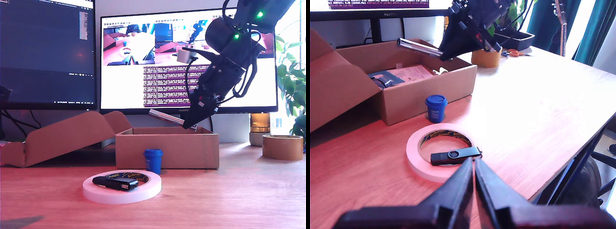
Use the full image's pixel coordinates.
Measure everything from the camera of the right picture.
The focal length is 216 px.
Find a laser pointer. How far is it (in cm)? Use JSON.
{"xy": [418, 46], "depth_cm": 38.4}
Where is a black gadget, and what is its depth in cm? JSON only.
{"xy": [455, 154], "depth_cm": 29.1}
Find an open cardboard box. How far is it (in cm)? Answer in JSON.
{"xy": [429, 88], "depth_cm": 37.6}
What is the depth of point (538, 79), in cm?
60.3
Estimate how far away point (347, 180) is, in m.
0.27
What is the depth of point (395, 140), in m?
0.33
